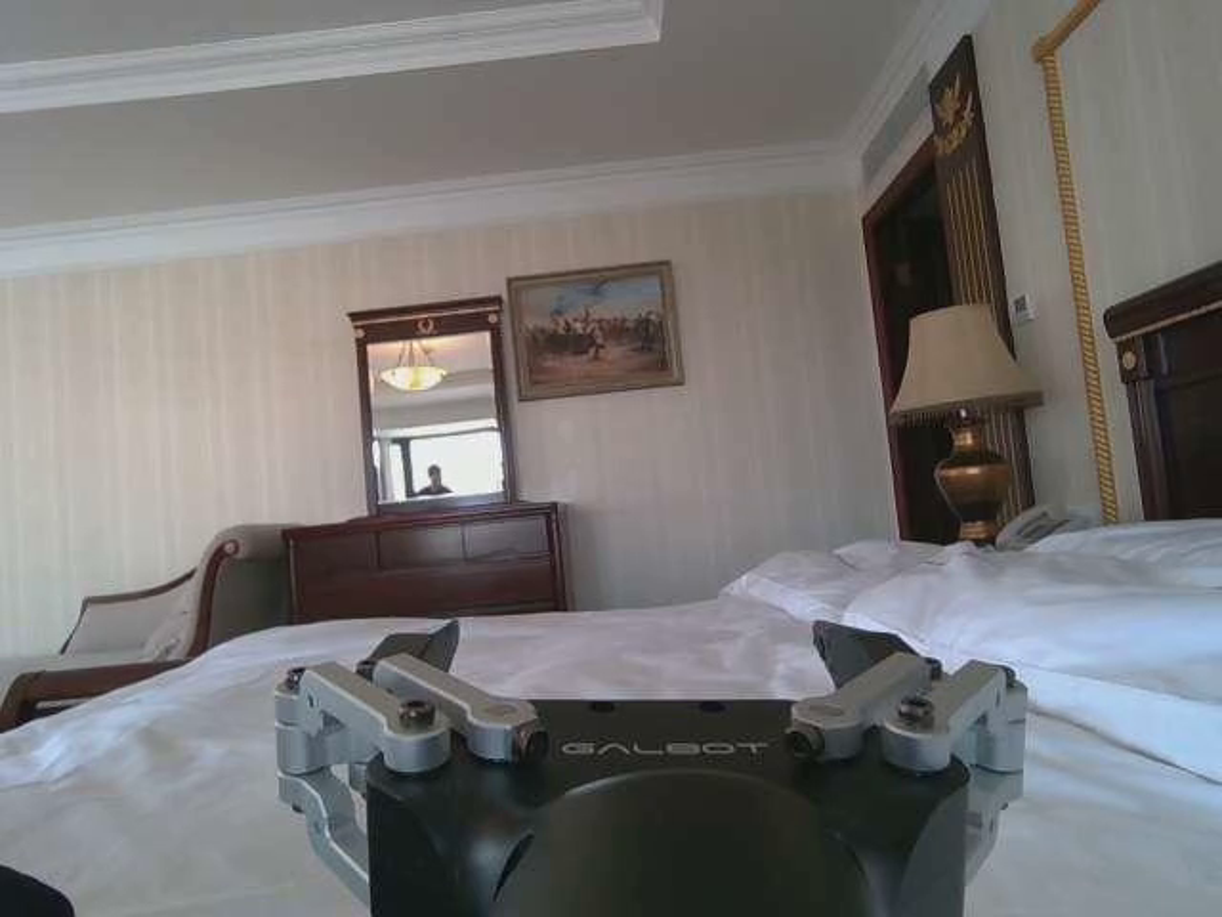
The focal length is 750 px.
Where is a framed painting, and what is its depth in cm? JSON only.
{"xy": [596, 333], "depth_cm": 358.0}
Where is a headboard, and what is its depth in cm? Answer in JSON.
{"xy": [1165, 329], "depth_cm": 164.3}
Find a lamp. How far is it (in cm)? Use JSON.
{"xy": [961, 377], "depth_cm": 214.8}
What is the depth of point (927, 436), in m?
3.330
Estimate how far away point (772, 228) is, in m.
3.601
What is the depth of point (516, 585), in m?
3.049
